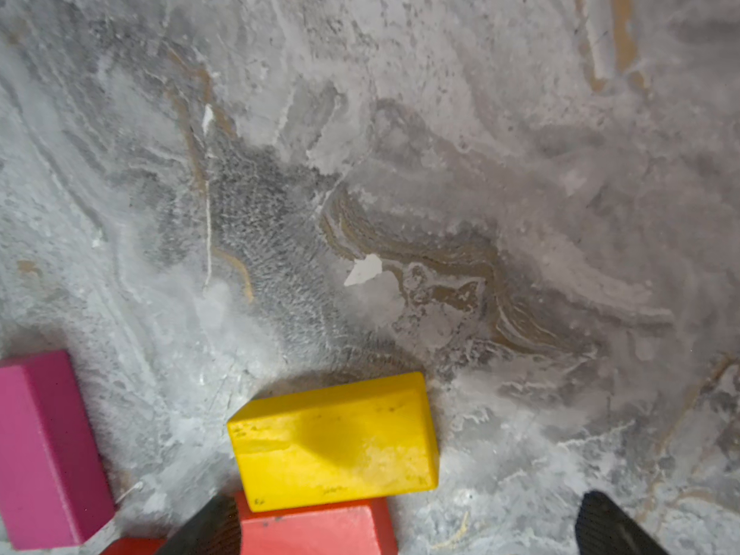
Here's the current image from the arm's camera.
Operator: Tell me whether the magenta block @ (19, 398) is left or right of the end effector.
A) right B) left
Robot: B
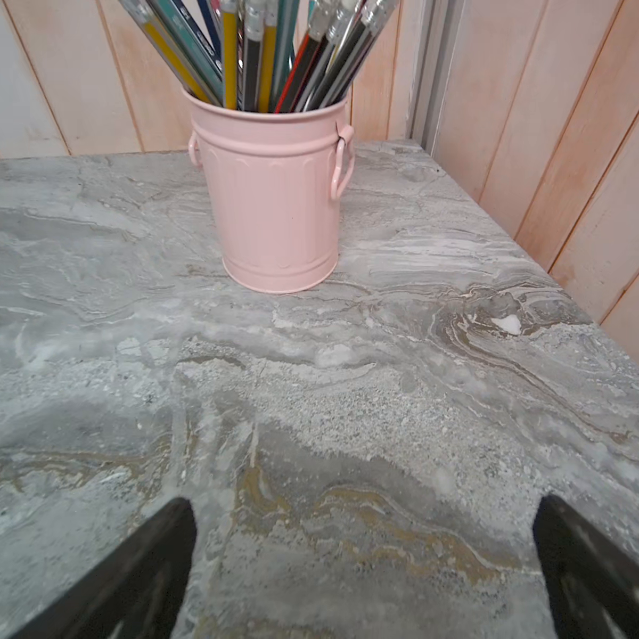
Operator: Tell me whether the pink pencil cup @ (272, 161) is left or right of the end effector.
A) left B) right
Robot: A
